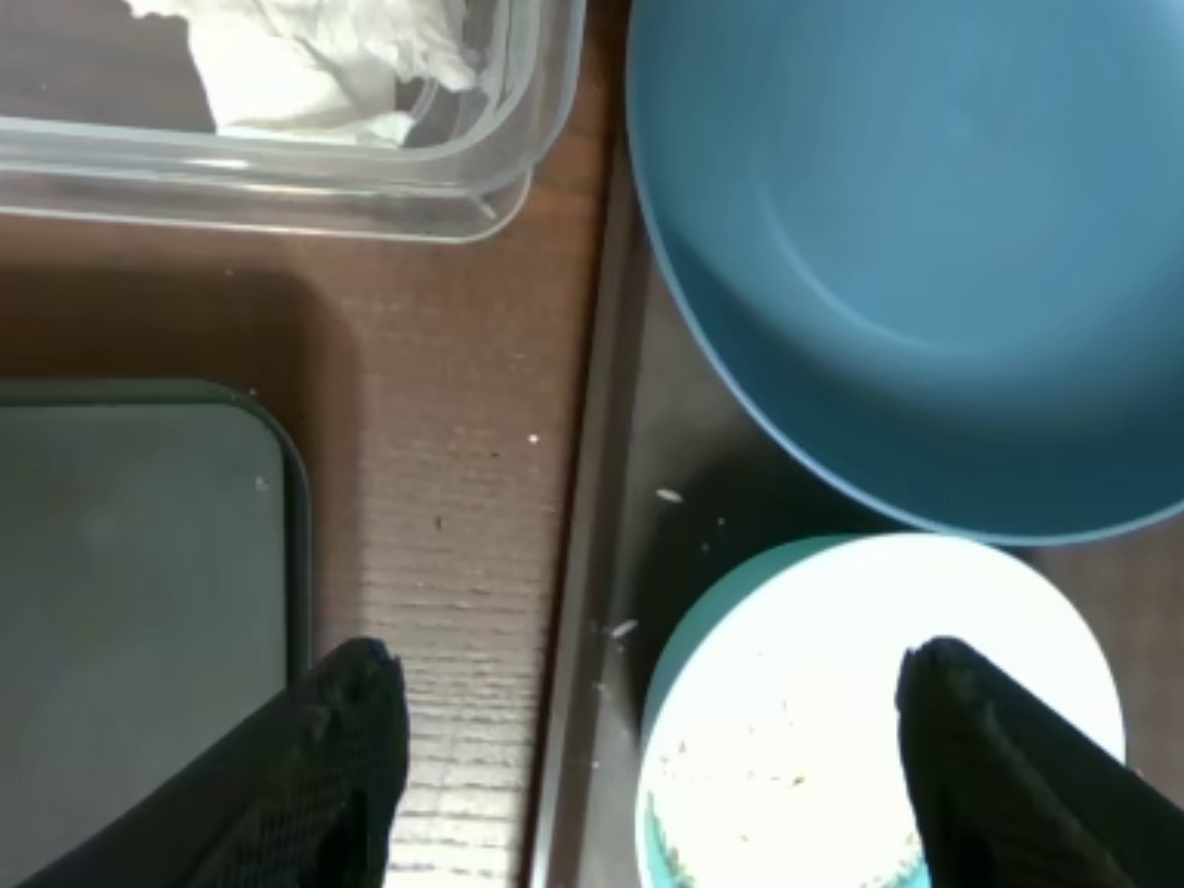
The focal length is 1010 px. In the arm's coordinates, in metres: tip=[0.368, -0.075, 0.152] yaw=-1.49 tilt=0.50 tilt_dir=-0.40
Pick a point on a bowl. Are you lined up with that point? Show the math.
Bowl: at (1019, 72)
Where the gripper would land: (483, 462)
Error right in the image: about 0.146 m
Error up in the image: about 0.106 m
Image right, in the arm's axes = (cos(yaw), sin(yaw)) = (cos(-1.49), sin(-1.49)) = (0.081, -0.997)
Image up, in the arm's axes = (-sin(yaw), cos(yaw)) = (0.997, 0.081)
Move = error right * image right + error up * image up = 0.146 * (0.081, -0.997) + 0.106 * (0.997, 0.081) = (0.118, -0.137) m
New position = tip + move = (0.368, -0.075) + (0.118, -0.137) = (0.486, -0.212) m
Length of the move = sqrt(0.118^2 + (-0.137)^2) = 0.181 m
Lined up (within 0.02 m)? 0.181 >= 0.02, so no
